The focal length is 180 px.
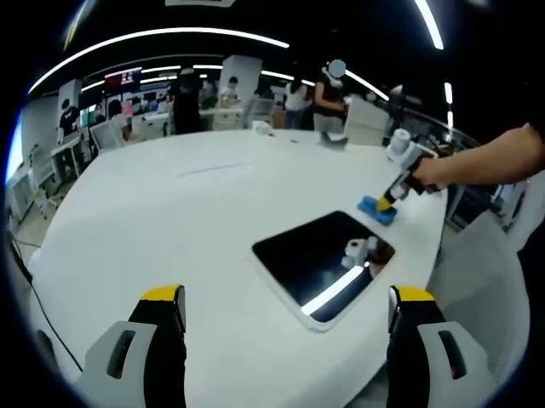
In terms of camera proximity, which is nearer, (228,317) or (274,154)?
(228,317)

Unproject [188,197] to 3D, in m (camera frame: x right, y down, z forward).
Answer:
(-0.208, -0.022, 0.366)

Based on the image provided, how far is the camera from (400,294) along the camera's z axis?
0.082 meters

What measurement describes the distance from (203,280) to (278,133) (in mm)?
1125

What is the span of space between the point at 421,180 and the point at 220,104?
3.671 metres

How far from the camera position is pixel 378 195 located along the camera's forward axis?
52.3cm

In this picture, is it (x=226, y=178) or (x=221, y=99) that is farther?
(x=221, y=99)

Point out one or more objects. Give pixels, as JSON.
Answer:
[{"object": "dark rectangular mirror", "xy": [324, 265]}]

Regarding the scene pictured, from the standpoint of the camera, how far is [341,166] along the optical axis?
2.342ft

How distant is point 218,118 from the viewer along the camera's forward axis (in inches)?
99.10

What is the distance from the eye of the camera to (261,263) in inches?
9.65

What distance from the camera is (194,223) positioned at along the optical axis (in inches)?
11.80

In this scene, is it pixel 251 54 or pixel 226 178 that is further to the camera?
pixel 251 54

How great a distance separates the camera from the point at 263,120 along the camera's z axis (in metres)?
2.854

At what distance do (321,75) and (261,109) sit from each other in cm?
158.6

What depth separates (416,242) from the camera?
0.335 m

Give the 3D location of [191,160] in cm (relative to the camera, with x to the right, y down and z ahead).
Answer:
(-31.5, -16.5, 55.9)

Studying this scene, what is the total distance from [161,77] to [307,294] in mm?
5732
